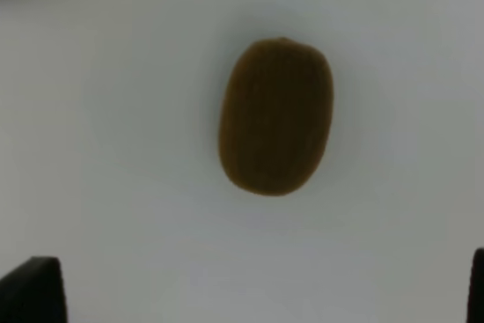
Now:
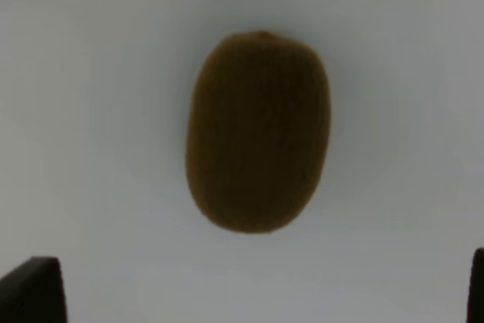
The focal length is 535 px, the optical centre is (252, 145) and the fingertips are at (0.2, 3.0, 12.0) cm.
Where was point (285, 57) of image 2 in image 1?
[303, 53]
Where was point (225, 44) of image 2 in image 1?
[256, 44]
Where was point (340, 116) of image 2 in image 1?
[338, 110]
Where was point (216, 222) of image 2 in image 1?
[241, 186]
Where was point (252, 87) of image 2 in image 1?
[278, 75]
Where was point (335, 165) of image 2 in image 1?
[333, 150]
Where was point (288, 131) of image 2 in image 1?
[303, 110]
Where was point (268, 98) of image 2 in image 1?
[290, 83]
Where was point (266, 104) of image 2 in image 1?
[288, 89]
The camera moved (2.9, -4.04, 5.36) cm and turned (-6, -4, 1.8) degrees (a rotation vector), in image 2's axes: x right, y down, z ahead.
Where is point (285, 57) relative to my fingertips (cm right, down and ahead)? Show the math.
Match in image 1: (303, 53)
Lens distortion: small
Corrected for the turn = (303, 53) rotated by (6, 4, -1.8) degrees = (339, -9)
Shift in y = -9 - 57 = -66 px
Pixels from centre = -9 - 145 = -154 px
Depth = (focal length * move down - pixels from centre * move ahead) / shift = (535 * (-4.04) - (-154) * 5.36) / (-66) = (-2161.4 - (-825.44)) / (-66) = -1335.96 / (-66) = 20.2 cm
Right of the camera = (x - centre x) * depth / focal length = (285 - 252) * 20.2 / 535 = 1.2 cm
Down from the camera = (y - centre y) * depth / focal length = (57 - 145) * 20.2 / 535 = -3.3 cm
Offset = (right, down, depth) - fingertips = (1.2, -3.3, 20.2) - (0.2, 3.0, 12.0) = (1.0, -6.3, 8.2) cm
If I closed now, would that point be between the fingertips? no
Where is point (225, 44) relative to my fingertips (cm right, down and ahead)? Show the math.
Match in image 1: (256, 44)
Lens distortion: small
Corrected for the turn = (256, 44) rotated by (6, 4, -1.8) degrees = (290, -16)
Shift in x = 290 - 225 = 65 px
Pixels from centre = 290 - 252 = 38 px
Depth = (focal length * move right - pixels from centre * move ahead) / shift = (535 * 2.9 - 38 * 5.36) / 65 = (1551.5 - 203.68) / 65 = 1347.82 / 65 = 20.7 cm
Right of the camera = (x - centre x) * depth / focal length = (225 - 252) * 20.7 / 535 = -1.0 cm
Down from the camera = (y - centre y) * depth / focal length = (44 - 145) * 20.7 / 535 = -3.9 cm
Offset = (right, down, depth) - fingertips = (-1.0, -3.9, 20.7) - (0.2, 3.0, 12.0) = (-1.2, -6.9, 8.7) cm
If I closed now, would that point be between the fingertips? no
